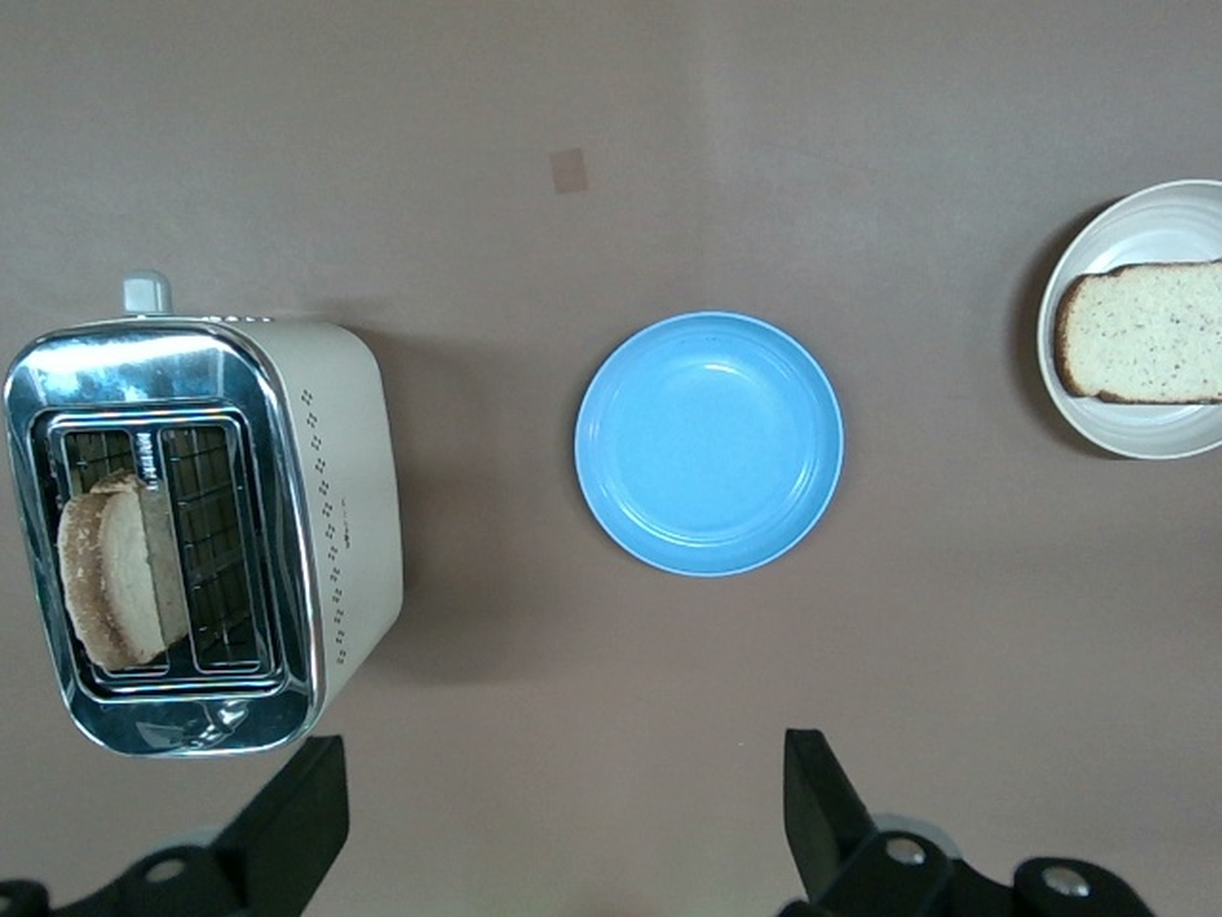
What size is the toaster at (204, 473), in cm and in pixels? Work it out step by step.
Real span ≈ 25.1 cm
Edge pixels: (179, 318), (249, 752)
Span in the image = √((249 - 179)² + (752 - 318)²) = 440 px
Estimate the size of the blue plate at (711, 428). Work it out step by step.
Real span ≈ 20.0 cm
Edge pixels: (575, 444), (842, 444)
Span in the image = 842 - 575 = 267 px
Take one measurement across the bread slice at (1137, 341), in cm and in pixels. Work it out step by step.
Real span ≈ 10.0 cm
Edge pixels: (1137, 264), (1137, 402)
Span in the image = 402 - 264 = 138 px
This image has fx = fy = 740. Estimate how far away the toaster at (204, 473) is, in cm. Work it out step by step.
Distance from the camera = focal length × real span / span in the image = 740 × 25.1 / 440 = 42.2 cm
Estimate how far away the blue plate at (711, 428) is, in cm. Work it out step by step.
Distance from the camera = focal length × real span / span in the image = 740 × 20.0 / 267 = 55.4 cm
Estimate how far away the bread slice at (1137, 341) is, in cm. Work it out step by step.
Distance from the camera = focal length × real span / span in the image = 740 × 10.0 / 138 = 53.6 cm
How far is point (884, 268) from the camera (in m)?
0.550
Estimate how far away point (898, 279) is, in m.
0.552
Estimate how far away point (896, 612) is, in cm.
59.9
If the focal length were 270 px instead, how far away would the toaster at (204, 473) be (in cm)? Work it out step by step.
Distance from the camera = focal length × real span / span in the image = 270 × 25.1 / 440 = 15.4 cm
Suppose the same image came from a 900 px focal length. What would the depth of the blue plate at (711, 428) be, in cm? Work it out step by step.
Distance from the camera = focal length × real span / span in the image = 900 × 20.0 / 267 = 67.4 cm
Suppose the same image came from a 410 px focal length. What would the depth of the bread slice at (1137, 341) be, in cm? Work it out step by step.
Distance from the camera = focal length × real span / span in the image = 410 × 10.0 / 138 = 29.7 cm
